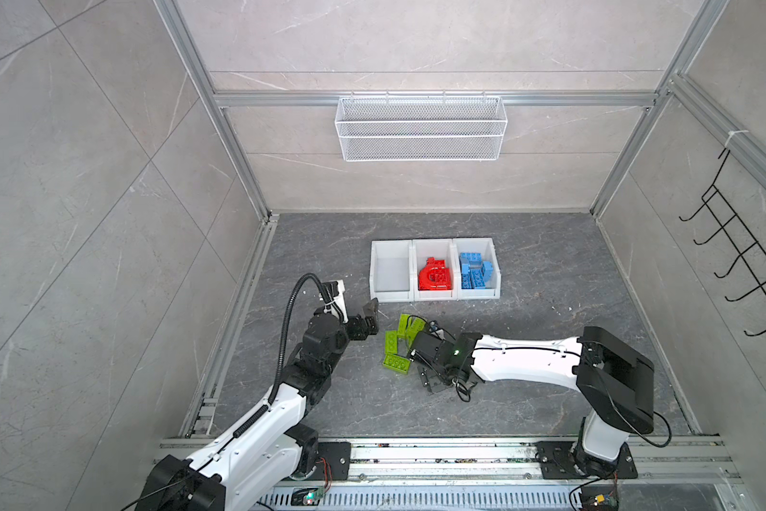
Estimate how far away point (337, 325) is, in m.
0.639
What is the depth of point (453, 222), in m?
1.206
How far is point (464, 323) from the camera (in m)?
0.963
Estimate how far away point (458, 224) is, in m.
1.203
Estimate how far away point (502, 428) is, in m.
0.798
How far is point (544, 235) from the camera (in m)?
1.169
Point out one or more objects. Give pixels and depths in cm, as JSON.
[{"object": "green lego brick", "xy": [395, 361], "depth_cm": 87.2}, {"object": "blue lego in bin", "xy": [467, 280], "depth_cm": 102.1}, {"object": "red arch lego", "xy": [434, 275], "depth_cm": 101.5}]
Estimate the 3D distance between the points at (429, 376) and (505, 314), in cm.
32.5
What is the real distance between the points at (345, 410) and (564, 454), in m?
0.495
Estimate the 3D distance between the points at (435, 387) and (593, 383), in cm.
38.9
